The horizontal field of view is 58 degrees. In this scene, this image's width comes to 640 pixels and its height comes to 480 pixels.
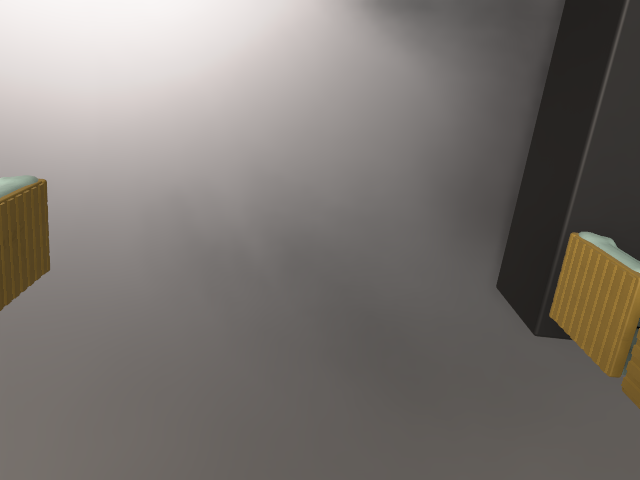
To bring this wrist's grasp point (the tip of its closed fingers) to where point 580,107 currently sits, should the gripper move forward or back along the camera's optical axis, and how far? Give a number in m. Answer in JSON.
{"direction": "forward", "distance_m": 0.057}

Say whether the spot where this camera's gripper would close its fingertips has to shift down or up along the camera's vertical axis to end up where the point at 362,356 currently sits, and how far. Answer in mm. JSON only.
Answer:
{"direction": "down", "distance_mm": 76}

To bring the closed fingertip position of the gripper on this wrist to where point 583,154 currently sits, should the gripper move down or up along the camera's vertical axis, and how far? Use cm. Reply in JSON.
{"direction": "up", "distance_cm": 4.0}

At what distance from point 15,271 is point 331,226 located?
0.702 feet

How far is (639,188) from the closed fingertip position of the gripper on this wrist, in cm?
15.7

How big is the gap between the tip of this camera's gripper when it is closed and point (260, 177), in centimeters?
16.0

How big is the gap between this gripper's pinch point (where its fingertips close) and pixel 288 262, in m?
0.170

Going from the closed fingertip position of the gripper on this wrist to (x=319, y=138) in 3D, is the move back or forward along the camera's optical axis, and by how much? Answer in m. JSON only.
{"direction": "forward", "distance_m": 0.144}

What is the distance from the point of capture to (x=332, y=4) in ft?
1.052

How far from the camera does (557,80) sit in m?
0.283

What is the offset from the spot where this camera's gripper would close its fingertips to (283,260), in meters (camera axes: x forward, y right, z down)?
(0.168, -0.020, 0.010)

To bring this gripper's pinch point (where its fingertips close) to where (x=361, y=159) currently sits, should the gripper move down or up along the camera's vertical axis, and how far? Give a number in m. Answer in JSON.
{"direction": "up", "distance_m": 0.052}

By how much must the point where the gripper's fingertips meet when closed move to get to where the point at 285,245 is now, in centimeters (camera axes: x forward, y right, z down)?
(16.5, -1.9, 0.0)

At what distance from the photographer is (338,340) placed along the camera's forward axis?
38.8 centimetres

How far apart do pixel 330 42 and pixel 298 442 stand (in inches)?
10.71

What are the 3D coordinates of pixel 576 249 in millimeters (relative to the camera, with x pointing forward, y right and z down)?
(195, 87, 3)

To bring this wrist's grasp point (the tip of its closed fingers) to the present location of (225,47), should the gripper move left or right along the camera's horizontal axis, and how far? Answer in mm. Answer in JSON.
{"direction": "left", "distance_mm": 50}

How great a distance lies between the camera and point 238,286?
1.225ft

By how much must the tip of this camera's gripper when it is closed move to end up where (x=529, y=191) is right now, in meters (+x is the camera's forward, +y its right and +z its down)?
(0.101, 0.112, -0.029)

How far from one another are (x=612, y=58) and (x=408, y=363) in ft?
0.761
